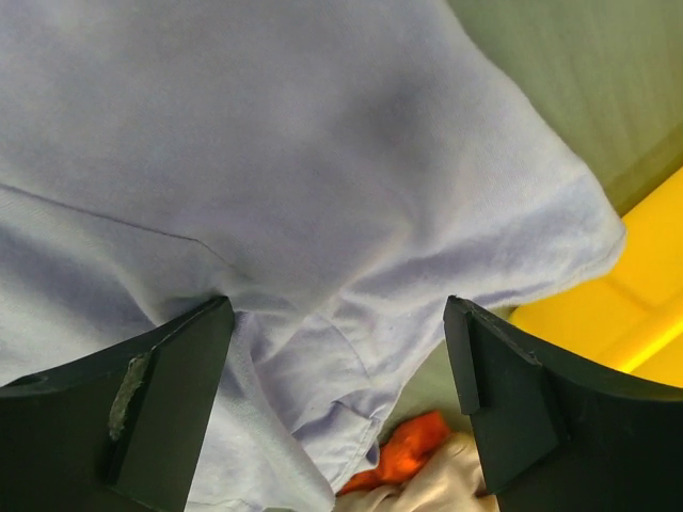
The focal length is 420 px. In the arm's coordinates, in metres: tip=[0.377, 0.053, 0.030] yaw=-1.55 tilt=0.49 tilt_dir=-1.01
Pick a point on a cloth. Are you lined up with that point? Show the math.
Cloth: pixel (326, 164)
Spot straight below the gripper: (331, 300)
Gap right in the image: about 0.003 m
Gap up in the image: about 0.048 m
Image right, in the arm's axes = (cos(yaw), sin(yaw)) = (cos(-1.55), sin(-1.55)) = (0.021, -1.000)
Image up, in the arm's axes = (-sin(yaw), cos(yaw)) = (1.000, 0.021)
Move = gap right * image right + gap up * image up = 0.003 * (0.021, -1.000) + 0.048 * (1.000, 0.021) = (0.048, -0.002) m
Goal = tip + move = (0.377, 0.053) + (0.048, -0.002) = (0.425, 0.051) m
Distance to move = sqrt(0.048^2 + (-0.002)^2) = 0.048 m
Lined up (within 0.02 m)? 0.048 >= 0.02, so no
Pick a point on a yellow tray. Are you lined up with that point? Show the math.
Yellow tray: pixel (620, 320)
Spot straight below the gripper: (331, 300)
Gap right in the image: about 0.131 m
Gap up in the image: about -0.034 m
Image right, in the arm's axes = (cos(yaw), sin(yaw)) = (cos(-1.55), sin(-1.55)) = (0.021, -1.000)
Image up, in the arm's axes = (-sin(yaw), cos(yaw)) = (1.000, 0.021)
Move = gap right * image right + gap up * image up = 0.131 * (0.021, -1.000) + (-0.034) * (1.000, 0.021) = (-0.031, -0.132) m
Goal = tip + move = (0.377, 0.053) + (-0.031, -0.132) = (0.346, -0.079) m
Distance to move = sqrt((-0.031)^2 + (-0.132)^2) = 0.136 m
Lined up (within 0.02 m)? 0.136 >= 0.02, so no
